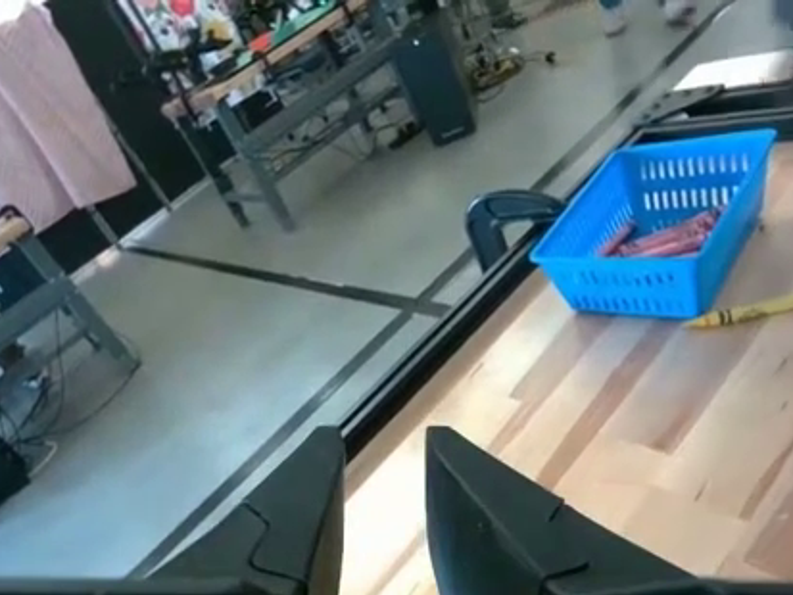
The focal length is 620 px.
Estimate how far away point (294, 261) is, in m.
3.13
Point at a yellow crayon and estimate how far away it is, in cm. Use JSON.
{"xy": [722, 317], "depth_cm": 38.2}
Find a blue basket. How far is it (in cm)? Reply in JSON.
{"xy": [659, 183], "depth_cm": 48.3}
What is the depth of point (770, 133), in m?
0.41
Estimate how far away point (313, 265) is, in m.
2.98
